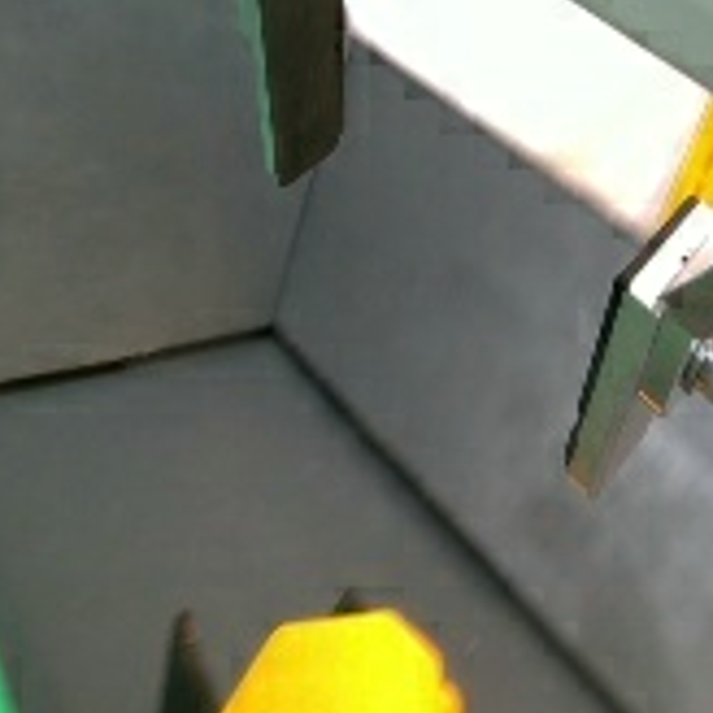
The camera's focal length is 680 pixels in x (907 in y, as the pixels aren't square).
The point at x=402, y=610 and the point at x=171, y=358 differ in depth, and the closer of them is the point at x=402, y=610.
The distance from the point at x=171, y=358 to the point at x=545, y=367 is 25 centimeters.
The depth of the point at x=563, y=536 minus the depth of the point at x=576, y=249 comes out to -7 centimeters.
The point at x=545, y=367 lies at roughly 45 centimeters from the camera.
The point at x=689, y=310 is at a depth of 10 centimeters.
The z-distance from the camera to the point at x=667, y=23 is 7 centimeters.
